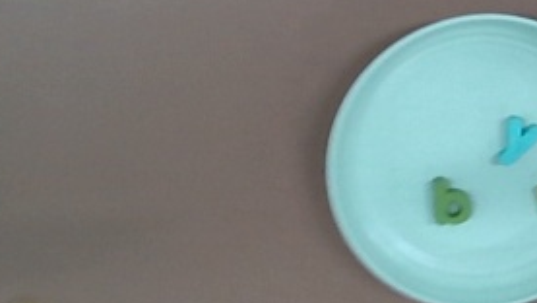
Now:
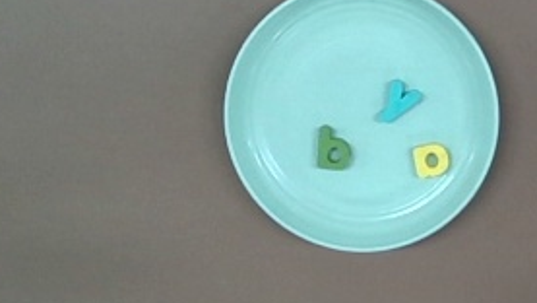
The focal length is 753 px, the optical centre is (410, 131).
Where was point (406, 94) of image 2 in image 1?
[526, 130]
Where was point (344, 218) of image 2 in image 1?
[471, 273]
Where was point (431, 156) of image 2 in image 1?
out of view
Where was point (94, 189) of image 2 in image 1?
[185, 283]
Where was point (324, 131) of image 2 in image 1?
[438, 183]
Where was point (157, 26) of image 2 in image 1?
[230, 95]
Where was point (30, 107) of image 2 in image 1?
[97, 207]
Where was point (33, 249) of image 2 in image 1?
out of view
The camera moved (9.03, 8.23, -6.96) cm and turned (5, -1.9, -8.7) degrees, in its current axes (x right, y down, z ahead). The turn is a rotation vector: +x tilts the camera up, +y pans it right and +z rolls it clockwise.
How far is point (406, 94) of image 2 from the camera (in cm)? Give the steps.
In image 1: (526, 130)
Lens distortion: small
Without the rotation = (526, 130) rotated by (-5, 1.9, 8.7) degrees = (546, 215)
Parallax in x = 546 − 406 = 140 px
Pixels from centre = 546 − 410 = 136 px
Depth = (focal length × move right − pixels from centre × move ahead) ÷ parallax = (753 × 9.03 − 136 × (-6.96)) ÷ 140 = (6799.59 − (-946.56)) ÷ 140 = 7746.15 ÷ 140 = 55.3 cm
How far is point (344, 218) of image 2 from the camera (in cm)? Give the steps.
In image 1: (471, 273)
Lens distortion: small
Without the rotation = (471, 273) rotated by (-5, 1.9, 8.7) degrees = (470, 352)
Parallax in y = 352 − 218 = 134 px
Pixels from centre = 352 − 131 = 221 px
Depth = (focal length × move down − pixels from centre × move ahead) ÷ parallax = (753 × 8.23 − 221 × (-6.96)) ÷ 134 = (6197.19 − (-1538.16)) ÷ 134 = 7735.35 ÷ 134 = 57.7 cm
